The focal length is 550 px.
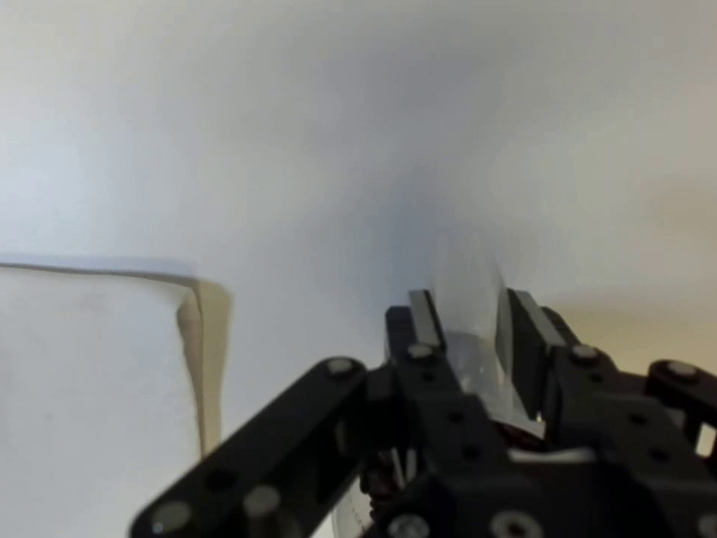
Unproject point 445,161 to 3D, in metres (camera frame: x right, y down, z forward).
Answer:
(0.045, -0.055, 0.280)

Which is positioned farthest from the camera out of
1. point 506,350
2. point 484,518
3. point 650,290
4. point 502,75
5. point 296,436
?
point 650,290

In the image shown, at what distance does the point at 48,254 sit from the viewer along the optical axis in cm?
30.2

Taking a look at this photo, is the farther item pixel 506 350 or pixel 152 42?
pixel 152 42

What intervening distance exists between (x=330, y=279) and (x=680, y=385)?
0.202 meters

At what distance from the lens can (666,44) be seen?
0.861 ft

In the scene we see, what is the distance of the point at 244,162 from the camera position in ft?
0.935

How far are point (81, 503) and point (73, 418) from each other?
0.188ft

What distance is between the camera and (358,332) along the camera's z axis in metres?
0.304

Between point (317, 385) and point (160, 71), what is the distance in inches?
8.78

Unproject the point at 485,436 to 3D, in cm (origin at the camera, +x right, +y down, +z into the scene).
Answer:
(2.2, 2.8, 9.2)

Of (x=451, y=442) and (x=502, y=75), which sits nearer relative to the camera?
(x=451, y=442)

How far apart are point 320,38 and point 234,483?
23.4cm

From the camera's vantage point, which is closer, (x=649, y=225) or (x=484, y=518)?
(x=484, y=518)

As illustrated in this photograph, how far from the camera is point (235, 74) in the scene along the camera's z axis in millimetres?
275

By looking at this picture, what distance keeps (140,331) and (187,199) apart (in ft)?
0.250

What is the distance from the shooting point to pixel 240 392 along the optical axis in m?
0.316

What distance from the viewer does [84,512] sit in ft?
1.100

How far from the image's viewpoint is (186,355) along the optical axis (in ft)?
0.993

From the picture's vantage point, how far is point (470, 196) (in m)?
0.284

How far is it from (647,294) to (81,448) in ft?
1.090

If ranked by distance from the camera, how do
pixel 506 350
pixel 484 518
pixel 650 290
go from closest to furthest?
pixel 484 518, pixel 506 350, pixel 650 290

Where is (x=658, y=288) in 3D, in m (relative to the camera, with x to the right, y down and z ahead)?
(0.159, 0.011, 0.290)
